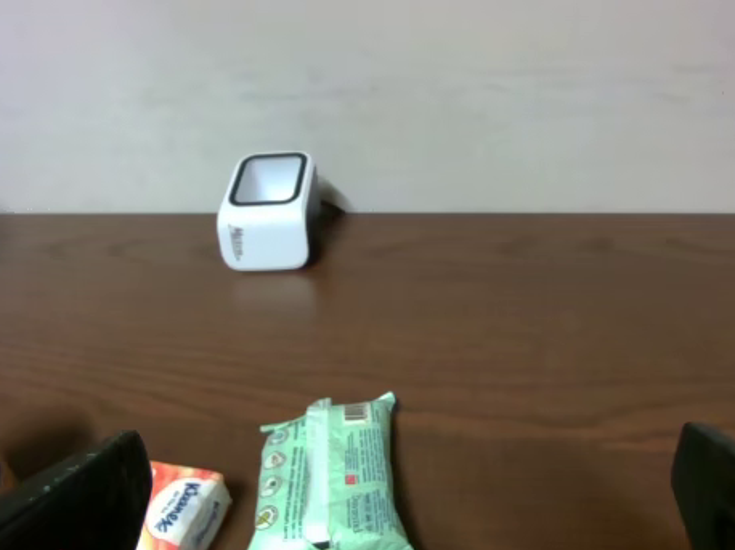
From the wrist cam's point of view, where is the pale green packet relative to the gripper's aim, horizontally and vertically? No need to be exact. Answer: 34 mm to the left, 129 mm down
With 42 mm more along my pointing direction, would I still be short of the pale green packet? (Y/N) Answer: Y
